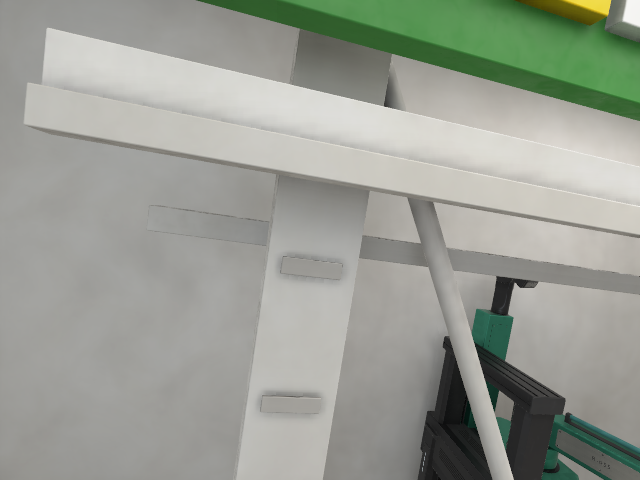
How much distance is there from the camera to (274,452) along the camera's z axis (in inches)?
21.36

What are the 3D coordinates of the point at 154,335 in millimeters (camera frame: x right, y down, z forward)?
(-594, 343, 1157)

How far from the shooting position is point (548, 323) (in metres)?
1.481

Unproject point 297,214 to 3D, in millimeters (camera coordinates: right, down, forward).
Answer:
(-36, -40, 510)

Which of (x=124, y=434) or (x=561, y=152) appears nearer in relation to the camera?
(x=561, y=152)

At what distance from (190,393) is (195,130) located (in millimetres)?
1163

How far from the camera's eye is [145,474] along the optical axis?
3.938 feet

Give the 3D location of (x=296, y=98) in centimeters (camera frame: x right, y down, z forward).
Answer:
(-2.7, -16.1, 36.6)

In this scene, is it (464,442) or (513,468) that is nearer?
(513,468)

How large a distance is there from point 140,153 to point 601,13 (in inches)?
46.28

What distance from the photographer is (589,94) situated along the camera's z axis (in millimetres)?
405

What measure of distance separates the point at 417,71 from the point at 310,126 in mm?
1086

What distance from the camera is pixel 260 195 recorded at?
3.867ft

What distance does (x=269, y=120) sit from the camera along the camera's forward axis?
36.3cm

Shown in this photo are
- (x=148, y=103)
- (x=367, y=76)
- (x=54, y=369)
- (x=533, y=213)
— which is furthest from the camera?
(x=54, y=369)

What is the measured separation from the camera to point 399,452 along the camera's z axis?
1.399 m

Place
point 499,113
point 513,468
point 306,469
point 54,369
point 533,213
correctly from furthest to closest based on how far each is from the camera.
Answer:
point 499,113, point 54,369, point 513,468, point 306,469, point 533,213

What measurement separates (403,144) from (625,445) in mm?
1204

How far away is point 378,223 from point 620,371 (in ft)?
4.844

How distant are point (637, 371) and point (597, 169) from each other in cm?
183.2

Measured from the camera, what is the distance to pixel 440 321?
1373 millimetres

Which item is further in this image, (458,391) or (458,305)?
(458,391)

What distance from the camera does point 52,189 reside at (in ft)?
3.449
